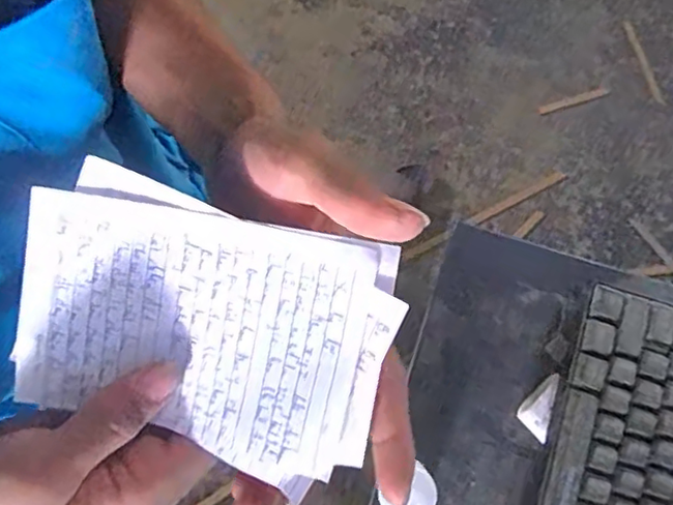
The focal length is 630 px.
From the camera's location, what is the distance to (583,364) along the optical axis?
415mm

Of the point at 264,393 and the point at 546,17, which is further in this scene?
the point at 546,17

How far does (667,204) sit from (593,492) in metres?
1.28

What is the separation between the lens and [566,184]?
1508 mm

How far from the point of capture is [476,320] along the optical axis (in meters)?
0.47

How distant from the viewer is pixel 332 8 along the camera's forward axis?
1.60 meters

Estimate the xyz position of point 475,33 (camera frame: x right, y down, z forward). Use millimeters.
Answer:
(343, -540, 1559)

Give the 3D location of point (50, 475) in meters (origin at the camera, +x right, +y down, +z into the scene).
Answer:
(-0.104, 0.081, 0.228)

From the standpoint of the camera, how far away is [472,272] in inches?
18.71

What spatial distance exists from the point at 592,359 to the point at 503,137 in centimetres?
118.9

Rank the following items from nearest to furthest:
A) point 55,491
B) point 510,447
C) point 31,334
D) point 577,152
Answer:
point 55,491
point 31,334
point 510,447
point 577,152

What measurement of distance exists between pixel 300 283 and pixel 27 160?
0.16 meters

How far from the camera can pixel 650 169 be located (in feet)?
4.90

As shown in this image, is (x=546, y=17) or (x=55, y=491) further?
(x=546, y=17)

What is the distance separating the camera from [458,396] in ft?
1.48

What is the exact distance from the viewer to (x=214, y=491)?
1.32 metres

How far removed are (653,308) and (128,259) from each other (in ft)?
1.13

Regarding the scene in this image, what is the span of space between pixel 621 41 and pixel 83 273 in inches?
64.30

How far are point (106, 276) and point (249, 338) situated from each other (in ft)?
0.21

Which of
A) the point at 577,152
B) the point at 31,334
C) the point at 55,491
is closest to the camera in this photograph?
the point at 55,491

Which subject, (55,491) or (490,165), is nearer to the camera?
(55,491)

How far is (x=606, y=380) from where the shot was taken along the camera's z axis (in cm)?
41.1

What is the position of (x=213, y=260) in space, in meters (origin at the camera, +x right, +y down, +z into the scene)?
(-0.049, 0.003, 0.254)
